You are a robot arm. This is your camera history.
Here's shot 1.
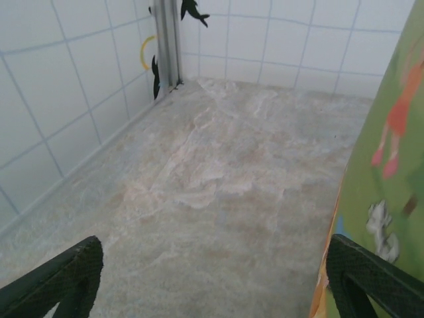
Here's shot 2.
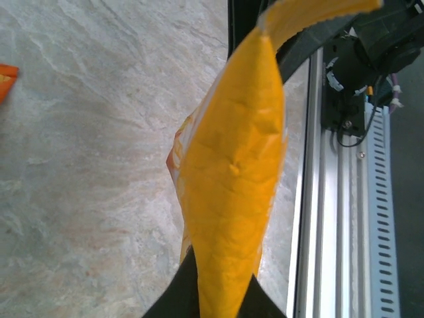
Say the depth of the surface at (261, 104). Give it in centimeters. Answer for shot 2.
6.6cm.

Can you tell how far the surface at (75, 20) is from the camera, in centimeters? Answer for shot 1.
33.1cm.

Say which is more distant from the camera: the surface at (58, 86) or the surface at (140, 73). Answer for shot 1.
The surface at (140, 73).

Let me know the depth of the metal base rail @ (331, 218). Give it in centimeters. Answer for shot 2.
34.9cm.

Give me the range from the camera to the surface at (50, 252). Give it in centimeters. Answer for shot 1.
22.5cm.

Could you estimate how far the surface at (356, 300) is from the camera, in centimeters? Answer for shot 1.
8.0cm.

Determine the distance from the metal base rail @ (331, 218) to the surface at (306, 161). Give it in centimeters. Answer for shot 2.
8.6cm.

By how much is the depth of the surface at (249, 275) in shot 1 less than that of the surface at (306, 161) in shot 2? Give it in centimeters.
16.7cm.

